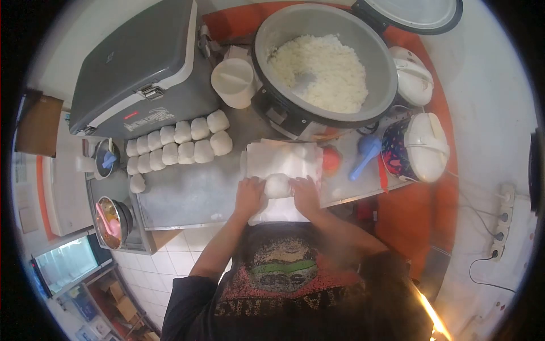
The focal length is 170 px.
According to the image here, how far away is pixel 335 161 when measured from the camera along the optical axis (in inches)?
24.03

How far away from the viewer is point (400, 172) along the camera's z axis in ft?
1.815

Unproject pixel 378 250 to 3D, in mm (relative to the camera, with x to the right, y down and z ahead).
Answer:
(251, 196, 347)

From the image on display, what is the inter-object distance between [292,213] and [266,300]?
41.8 centimetres

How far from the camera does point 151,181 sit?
608 millimetres

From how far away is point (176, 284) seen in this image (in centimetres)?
29.4

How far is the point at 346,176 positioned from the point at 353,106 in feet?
0.955

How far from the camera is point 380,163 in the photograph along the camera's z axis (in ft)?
2.113

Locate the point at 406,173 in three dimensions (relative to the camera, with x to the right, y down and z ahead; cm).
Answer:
(47.5, 0.7, 51.5)

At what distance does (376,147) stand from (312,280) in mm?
557

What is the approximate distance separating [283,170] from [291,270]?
39.8 cm

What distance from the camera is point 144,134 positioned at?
553mm

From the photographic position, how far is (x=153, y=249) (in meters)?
0.641

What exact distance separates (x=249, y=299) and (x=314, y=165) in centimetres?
49.1

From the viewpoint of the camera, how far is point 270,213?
627 millimetres

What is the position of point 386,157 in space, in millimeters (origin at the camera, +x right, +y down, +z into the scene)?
(430, -56, 589)

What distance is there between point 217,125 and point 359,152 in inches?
22.20

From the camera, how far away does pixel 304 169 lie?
626mm
